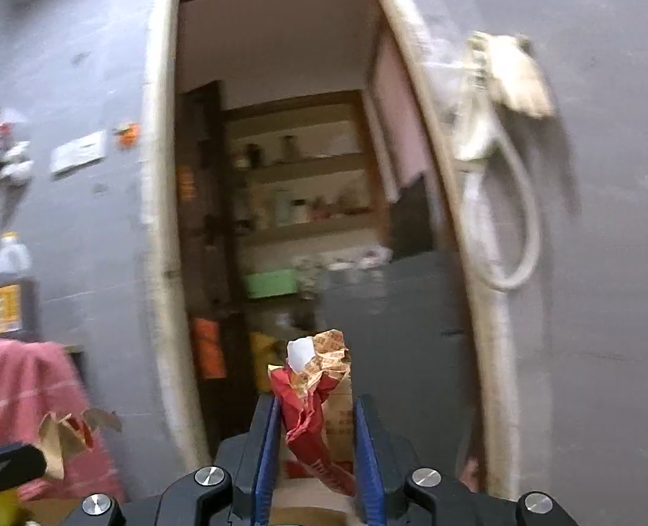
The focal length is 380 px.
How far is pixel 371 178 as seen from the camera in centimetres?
212.3

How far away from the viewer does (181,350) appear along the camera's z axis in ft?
2.51

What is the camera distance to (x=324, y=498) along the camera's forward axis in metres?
1.25

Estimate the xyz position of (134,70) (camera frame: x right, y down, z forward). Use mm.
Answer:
(-523, -566, 864)

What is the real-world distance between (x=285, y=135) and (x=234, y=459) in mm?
2312

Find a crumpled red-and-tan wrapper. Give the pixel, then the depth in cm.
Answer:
(313, 389), 11.2 cm

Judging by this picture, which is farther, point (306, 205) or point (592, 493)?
point (306, 205)

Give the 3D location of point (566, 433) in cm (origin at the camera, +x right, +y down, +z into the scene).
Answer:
(53.5, 34.9, 62.4)

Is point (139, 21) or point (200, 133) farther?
point (200, 133)

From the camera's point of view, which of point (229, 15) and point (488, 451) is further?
point (229, 15)

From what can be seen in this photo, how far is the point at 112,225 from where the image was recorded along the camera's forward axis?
2.565 ft

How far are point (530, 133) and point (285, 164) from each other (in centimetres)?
163.6

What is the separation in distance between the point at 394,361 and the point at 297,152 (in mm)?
1510

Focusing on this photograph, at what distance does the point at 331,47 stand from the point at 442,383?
184.7cm

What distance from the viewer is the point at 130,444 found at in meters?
0.69

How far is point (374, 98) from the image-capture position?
2082mm

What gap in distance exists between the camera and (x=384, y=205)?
2069 mm

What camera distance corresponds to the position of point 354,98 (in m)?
2.18
